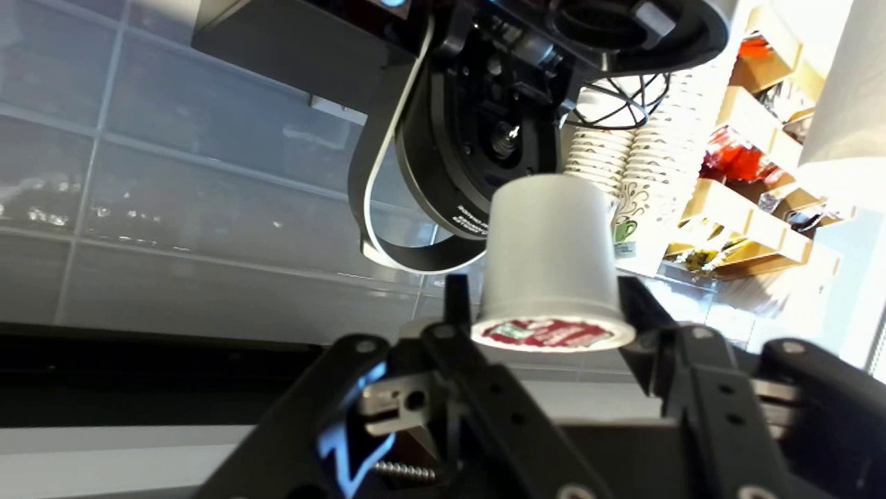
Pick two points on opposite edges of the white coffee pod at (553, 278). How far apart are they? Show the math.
True size ~ 5.6 cm
Opposite edges: (553, 174), (553, 352)
Size in pixels = 352 - 174 = 178 px
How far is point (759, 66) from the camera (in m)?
0.816
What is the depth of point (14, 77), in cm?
44.8
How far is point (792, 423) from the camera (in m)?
0.116
